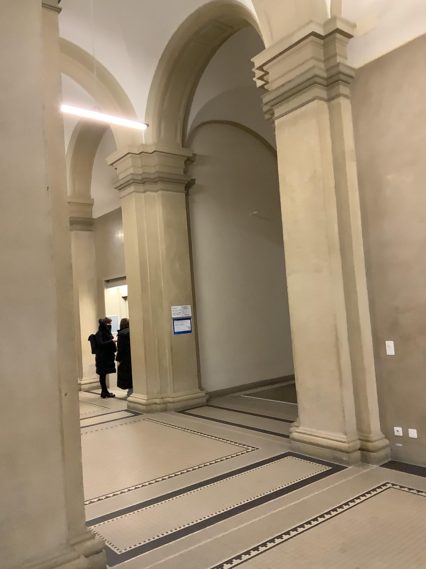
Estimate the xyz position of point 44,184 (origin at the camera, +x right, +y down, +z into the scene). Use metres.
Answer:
(-1.12, -0.62, 3.14)

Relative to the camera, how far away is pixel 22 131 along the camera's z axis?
9.92 feet

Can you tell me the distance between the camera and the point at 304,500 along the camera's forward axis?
13.0 feet

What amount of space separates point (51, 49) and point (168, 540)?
355 cm

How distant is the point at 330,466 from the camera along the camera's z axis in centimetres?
466

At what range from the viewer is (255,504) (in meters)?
3.94

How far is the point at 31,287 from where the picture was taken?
295 cm

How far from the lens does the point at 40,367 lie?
2926 millimetres

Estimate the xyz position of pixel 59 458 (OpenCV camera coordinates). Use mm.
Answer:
(-968, 1140, 2998)

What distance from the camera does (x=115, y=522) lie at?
3.76 metres

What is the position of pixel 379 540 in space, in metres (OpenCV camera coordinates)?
(1.16, 1.81, 3.27)

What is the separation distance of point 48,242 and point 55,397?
99cm

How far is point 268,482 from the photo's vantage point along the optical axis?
14.4 ft

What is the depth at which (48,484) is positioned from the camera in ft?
9.58
